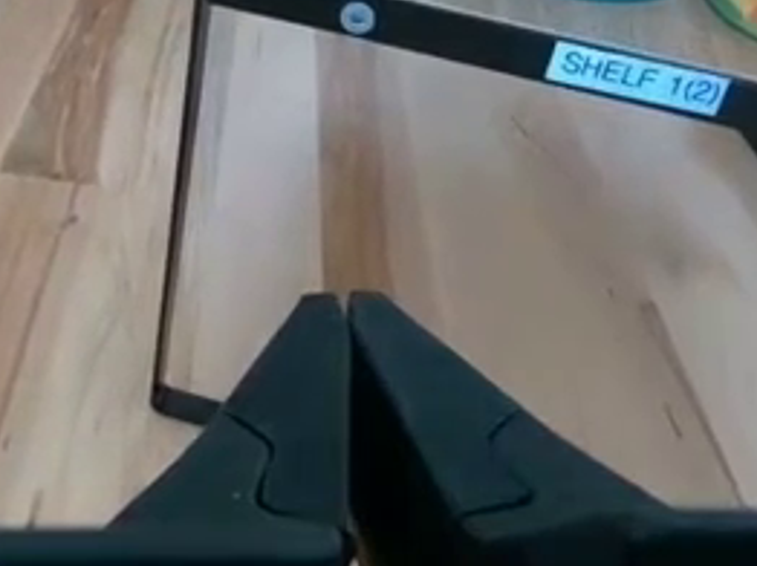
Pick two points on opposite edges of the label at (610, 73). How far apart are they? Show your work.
Physical size: about 3.6 cm
Endpoints: (550, 59), (722, 99)
Apparent size = sqrt((722 - 550)^2 + (99 - 59)^2) = 177 px
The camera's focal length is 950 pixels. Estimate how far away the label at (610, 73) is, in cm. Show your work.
Distance = focal length * physical size / apparent size = 950 * 3.6 / 177 = 19.3 cm
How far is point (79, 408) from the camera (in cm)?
28.7
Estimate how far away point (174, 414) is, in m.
0.288
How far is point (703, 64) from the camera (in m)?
0.196
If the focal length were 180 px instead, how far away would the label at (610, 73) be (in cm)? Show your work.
Distance = focal length * physical size / apparent size = 180 * 3.6 / 177 = 3.7 cm
